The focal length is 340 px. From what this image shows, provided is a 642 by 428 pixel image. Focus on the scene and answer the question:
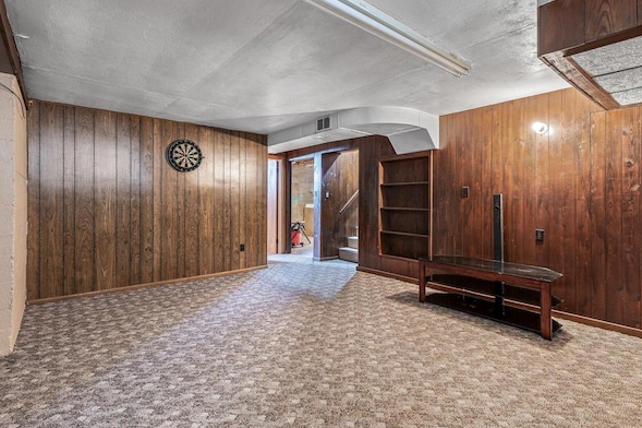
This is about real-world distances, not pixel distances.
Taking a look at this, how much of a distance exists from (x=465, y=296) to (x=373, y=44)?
9.48 ft

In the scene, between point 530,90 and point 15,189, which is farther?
point 530,90

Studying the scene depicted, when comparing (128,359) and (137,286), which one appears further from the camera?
(137,286)

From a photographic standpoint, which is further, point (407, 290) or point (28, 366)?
point (407, 290)

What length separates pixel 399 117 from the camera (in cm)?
402

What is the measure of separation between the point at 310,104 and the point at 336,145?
2.13 m

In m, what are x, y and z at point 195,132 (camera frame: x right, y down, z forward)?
(-1.84, -1.20, 4.94)

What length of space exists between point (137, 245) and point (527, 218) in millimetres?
4737

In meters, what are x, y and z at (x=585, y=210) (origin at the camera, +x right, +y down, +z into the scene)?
(2.52, -0.04, 3.16)

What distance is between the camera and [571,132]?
3.23 meters

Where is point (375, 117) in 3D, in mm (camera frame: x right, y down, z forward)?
(655, -1157, 3993)

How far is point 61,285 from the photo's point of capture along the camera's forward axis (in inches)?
155

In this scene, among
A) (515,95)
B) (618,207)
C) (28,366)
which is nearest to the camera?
(28,366)

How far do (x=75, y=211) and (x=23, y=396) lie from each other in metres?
2.59

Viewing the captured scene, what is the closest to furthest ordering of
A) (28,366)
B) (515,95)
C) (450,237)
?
(28,366), (515,95), (450,237)

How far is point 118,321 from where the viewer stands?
127 inches

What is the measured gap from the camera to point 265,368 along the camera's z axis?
2.32 metres

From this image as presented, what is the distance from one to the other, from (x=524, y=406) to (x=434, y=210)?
2855 mm

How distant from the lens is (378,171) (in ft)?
17.1

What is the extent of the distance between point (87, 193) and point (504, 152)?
4.93m

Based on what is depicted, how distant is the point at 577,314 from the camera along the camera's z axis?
325cm

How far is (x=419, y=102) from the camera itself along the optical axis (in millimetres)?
3796

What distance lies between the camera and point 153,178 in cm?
458
